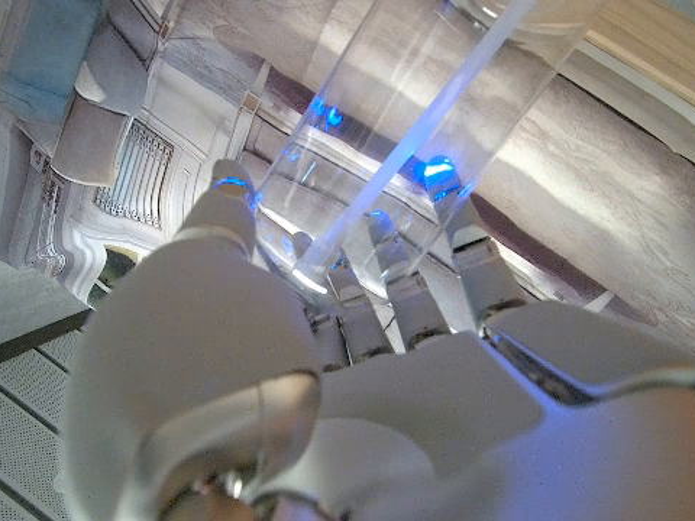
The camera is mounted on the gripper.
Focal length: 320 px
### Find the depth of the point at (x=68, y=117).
24.0 inches

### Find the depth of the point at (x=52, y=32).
25.1 inches

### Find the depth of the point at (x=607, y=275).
20.1 inches

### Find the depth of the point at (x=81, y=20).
24.2 inches

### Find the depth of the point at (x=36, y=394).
44.2 inches

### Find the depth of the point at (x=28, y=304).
48.4 inches

